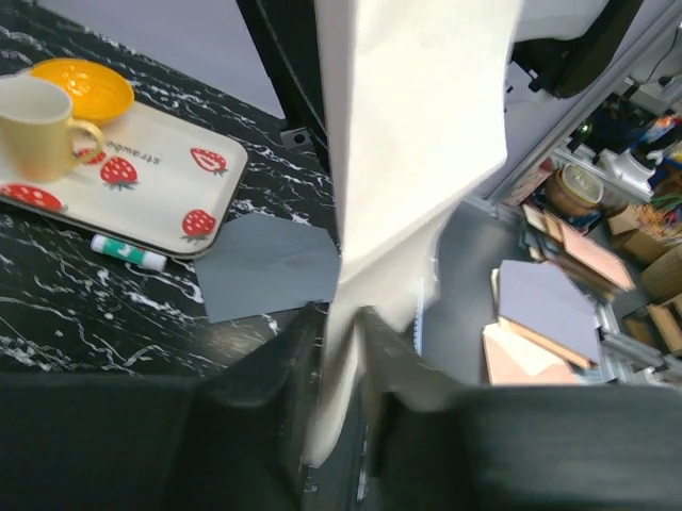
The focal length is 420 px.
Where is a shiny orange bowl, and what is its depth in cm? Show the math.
Pixel: (80, 87)
Opposite edges: (58, 58), (118, 116)
Apparent size = sqrt((118 - 58)^2 + (116 - 58)^2) = 83 px
True size ≈ 11.6 cm
Depth = focal length * true size / apparent size = 420 * 11.6 / 83 = 58.7 cm
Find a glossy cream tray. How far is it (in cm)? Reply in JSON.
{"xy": [160, 208], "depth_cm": 56.9}
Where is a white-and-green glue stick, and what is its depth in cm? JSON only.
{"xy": [125, 251], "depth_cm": 49.6}
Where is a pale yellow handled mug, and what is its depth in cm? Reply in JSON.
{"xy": [37, 128], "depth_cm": 44.9}
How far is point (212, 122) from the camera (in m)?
0.724
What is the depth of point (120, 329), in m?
0.457
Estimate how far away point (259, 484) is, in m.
0.065
